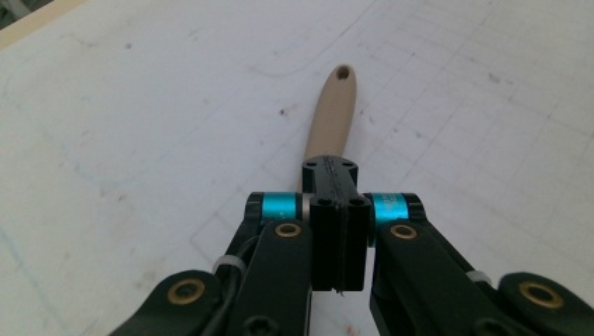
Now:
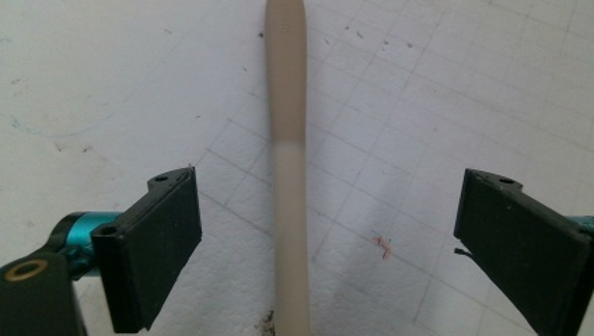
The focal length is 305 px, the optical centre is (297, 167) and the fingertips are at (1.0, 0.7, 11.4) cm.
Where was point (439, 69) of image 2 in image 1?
[443, 163]
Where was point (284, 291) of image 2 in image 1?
out of view
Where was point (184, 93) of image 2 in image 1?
[206, 158]
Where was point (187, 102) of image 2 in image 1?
[207, 167]
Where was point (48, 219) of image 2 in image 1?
[82, 253]
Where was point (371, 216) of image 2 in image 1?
[347, 304]
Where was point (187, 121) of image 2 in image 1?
[203, 184]
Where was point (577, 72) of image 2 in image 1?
out of view
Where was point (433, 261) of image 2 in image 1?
out of view
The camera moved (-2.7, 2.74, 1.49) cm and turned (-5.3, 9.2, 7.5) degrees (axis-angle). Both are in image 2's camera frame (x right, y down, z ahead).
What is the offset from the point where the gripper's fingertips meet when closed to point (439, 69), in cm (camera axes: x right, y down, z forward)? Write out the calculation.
Same point in image 1: (443, 163)
Lens distortion: small
Corrected for the turn = (443, 163) rotated by (5.3, -9.2, -7.5) degrees = (384, 121)
Disparity in x = 384 - 439 = -55 px
Pixels from centre = 384 - 297 = 87 px
Depth = (focal length * move right - pixels from centre * move ahead) / disparity = (305 * (-2.7) - 87 * 1.49) / (-55) = (-823.5 - 129.63) / (-55) = -953.13 / (-55) = 17.3 cm
Right of the camera = (x - centre x) * depth / focal length = (439 - 297) * 17.3 / 305 = 8.1 cm
Down from the camera = (y - centre y) * depth / focal length = (69 - 167) * 17.3 / 305 = -5.6 cm
From the fingertips = (right, down, depth) - fingertips = (8.1, -5.6, 17.3) - (1.0, 0.7, 11.4) = (7.1, -6.3, 5.9) cm
Is that point where the fingertips would close? no
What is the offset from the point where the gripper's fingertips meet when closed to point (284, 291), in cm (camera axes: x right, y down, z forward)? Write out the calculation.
Same point in image 1: out of view, so can't triangulate
Depth by eye ≈ 12.3 cm
Right of the camera = (x - centre x) * depth / focal length = (284 - 297) * 12.3 / 305 = -0.5 cm
Down from the camera = (y - centre y) * depth / focal length = (291 - 167) * 12.3 / 305 = 5.0 cm
From the fingertips = (right, down, depth) - fingertips = (-0.5, 5.0, 12.3) - (1.0, 0.7, 11.4) = (-1.5, 4.3, 0.9) cm
Is that point where the fingertips would close? no
